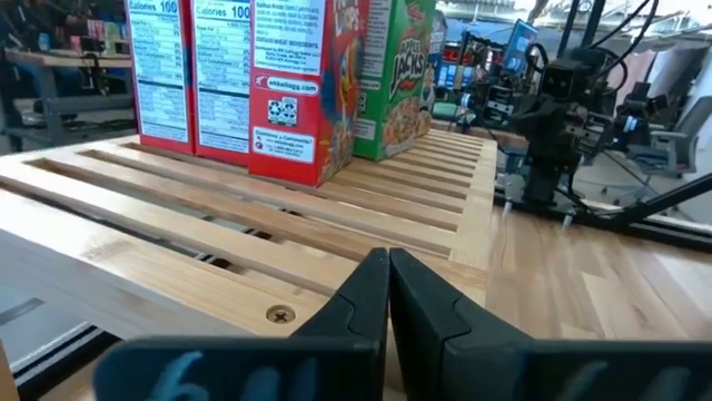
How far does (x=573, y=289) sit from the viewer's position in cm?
45.6

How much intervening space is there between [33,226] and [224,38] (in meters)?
0.126

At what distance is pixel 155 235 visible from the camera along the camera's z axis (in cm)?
13.8

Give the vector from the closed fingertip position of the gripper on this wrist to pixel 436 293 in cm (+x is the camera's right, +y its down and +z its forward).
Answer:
(0.6, 0.0, -3.5)

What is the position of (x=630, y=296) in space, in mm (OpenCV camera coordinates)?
(344, 118, 451)

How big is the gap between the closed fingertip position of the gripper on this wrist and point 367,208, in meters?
0.077

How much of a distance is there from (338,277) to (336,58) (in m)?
0.121

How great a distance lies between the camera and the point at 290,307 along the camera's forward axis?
10.4 centimetres

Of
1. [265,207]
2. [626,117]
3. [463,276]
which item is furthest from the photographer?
[626,117]

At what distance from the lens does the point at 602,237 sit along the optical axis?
62.5cm

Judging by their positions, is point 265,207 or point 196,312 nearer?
point 196,312

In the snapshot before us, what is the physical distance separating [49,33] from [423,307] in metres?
3.969

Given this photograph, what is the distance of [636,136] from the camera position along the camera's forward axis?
1521 millimetres

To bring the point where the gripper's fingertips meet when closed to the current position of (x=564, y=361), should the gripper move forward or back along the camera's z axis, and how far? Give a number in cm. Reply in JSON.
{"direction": "back", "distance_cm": 7.4}

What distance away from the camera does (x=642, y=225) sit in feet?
2.129

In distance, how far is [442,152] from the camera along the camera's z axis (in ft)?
1.094

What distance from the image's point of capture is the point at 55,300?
0.121 m

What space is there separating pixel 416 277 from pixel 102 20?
13.473ft

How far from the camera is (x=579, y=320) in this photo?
39.4cm

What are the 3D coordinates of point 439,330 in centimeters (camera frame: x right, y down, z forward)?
(1.4, 2.2, 6.1)

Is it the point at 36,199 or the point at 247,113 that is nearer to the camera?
the point at 36,199

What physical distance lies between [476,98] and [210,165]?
164.8 centimetres

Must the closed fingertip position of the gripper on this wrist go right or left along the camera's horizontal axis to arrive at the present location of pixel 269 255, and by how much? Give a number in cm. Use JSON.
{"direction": "left", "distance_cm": 4.1}

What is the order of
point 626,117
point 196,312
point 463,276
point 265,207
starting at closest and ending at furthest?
1. point 196,312
2. point 463,276
3. point 265,207
4. point 626,117

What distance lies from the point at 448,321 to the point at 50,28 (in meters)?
3.988

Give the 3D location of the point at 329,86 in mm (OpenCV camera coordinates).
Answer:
(-15, -61, 187)
